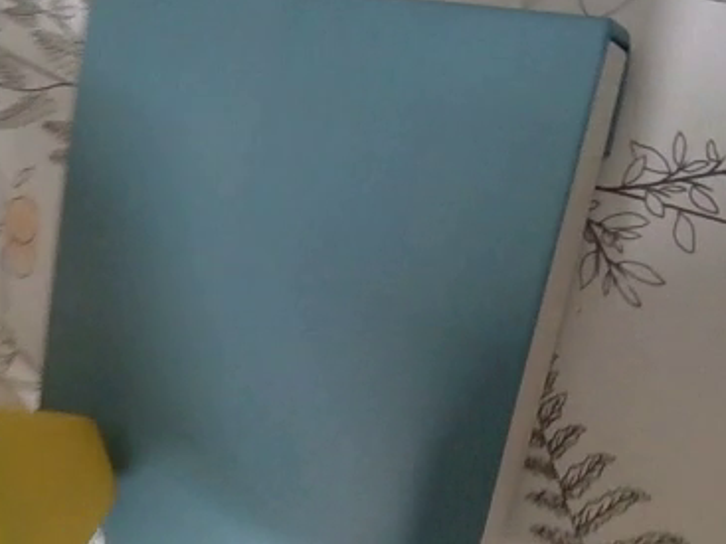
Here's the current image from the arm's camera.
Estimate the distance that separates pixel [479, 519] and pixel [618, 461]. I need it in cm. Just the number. 2.2
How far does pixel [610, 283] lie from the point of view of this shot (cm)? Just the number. 10.8
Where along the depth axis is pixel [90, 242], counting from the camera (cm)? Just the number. 13.8
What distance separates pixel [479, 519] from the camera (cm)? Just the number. 10.2
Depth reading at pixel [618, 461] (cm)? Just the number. 10.7
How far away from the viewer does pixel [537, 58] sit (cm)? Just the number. 9.8
